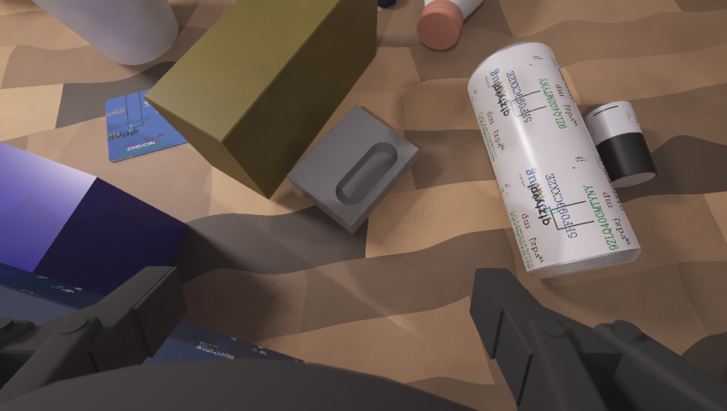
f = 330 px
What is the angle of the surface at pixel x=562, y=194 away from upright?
Approx. 65 degrees.

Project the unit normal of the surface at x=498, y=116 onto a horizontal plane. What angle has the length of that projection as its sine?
Approx. 61 degrees.

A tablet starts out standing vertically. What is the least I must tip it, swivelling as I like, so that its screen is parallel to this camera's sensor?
Approx. 71 degrees.

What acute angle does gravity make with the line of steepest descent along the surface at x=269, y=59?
Approx. 90 degrees.

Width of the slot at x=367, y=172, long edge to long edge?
Approx. 1.9cm.

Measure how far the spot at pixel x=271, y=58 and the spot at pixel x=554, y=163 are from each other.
Approx. 15.2cm.

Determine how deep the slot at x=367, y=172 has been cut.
Approx. 1.3cm.

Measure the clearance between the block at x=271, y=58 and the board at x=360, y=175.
Approx. 0.7cm.

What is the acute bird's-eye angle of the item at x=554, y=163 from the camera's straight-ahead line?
Approx. 8 degrees.

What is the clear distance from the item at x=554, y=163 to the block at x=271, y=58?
Approx. 7.4cm.

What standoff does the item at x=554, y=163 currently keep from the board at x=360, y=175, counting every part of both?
Approx. 4.1cm.

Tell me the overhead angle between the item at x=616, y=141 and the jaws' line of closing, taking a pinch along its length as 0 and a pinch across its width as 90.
Approx. 86 degrees.

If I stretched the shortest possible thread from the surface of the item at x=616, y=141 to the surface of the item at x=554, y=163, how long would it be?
Approx. 2.1cm.

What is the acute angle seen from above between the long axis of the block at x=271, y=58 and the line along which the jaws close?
Approx. 59 degrees.

